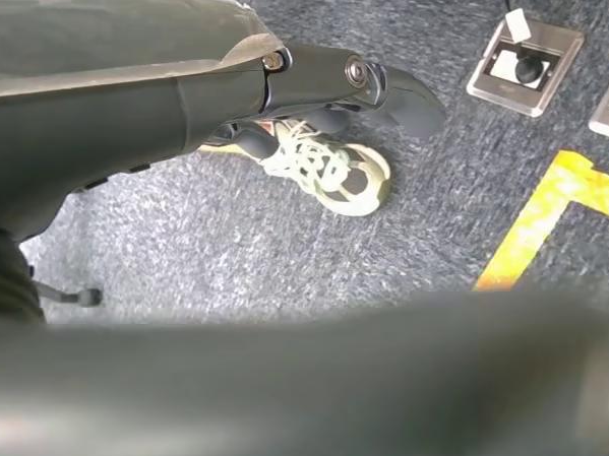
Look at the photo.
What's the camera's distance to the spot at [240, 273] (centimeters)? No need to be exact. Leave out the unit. 90
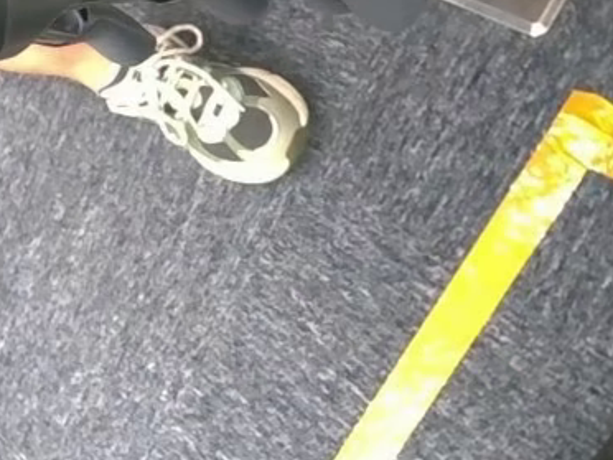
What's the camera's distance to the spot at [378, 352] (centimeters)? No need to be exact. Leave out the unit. 69
